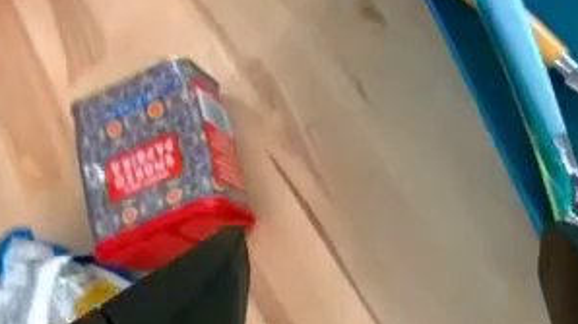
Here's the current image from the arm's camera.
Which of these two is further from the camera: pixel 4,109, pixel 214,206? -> pixel 4,109
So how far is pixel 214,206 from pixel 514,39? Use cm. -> about 14.7 cm
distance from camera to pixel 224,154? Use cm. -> about 30.1 cm
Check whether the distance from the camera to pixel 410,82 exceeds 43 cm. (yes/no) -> no
